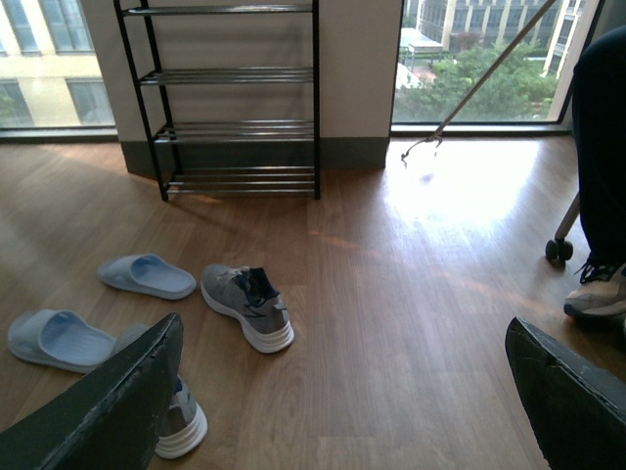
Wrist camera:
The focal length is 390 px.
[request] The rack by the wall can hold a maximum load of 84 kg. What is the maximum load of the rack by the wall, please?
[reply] 84 kg.
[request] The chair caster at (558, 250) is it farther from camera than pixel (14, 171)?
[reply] Nope
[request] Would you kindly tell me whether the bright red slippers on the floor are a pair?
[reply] The slippers look like a pair, but they are pale blue rather than bright red.
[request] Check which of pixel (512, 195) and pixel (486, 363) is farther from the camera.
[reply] Pixel (512, 195)
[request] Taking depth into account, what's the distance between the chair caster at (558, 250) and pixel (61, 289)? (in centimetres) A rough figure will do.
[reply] 121 cm
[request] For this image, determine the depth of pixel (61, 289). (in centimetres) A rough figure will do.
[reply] 91 cm
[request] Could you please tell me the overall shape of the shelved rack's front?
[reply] Rectangular.
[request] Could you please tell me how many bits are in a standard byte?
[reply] Eight bits.
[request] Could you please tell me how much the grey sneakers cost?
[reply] Sorry, I can't tell from the photo.
